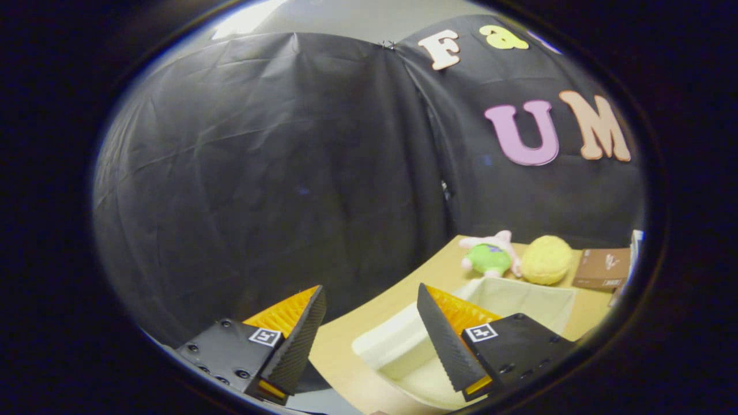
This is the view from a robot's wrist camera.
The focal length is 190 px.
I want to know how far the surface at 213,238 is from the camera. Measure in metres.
0.368
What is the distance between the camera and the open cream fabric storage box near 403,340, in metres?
0.225
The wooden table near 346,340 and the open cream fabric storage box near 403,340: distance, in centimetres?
24.7
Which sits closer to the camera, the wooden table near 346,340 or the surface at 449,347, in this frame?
surface at 449,347
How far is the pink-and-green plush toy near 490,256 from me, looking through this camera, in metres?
0.430
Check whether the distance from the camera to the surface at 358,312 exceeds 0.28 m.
Yes.
